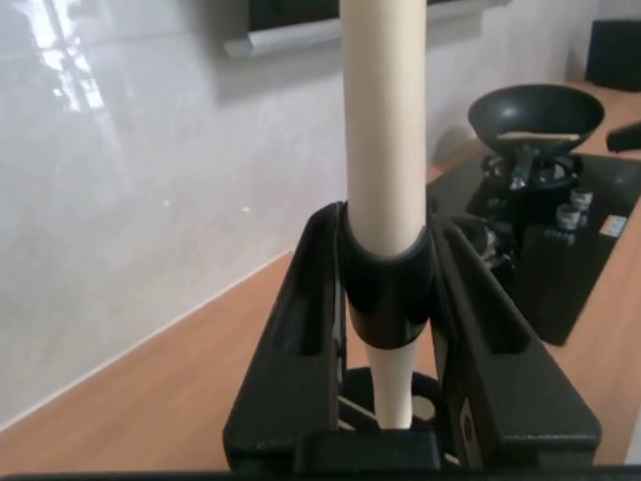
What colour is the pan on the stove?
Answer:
The pan on the stove is black.
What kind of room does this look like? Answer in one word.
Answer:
Kitchen
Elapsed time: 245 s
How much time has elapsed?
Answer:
The elapsed time is 245 s.
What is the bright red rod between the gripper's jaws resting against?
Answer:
The rod is cream, not red.
If I'm looking through this camera, how far away is pixel x=398, y=251, in millimetres? Tell me briefly.
Answer:
Looks like 87 millimetres.
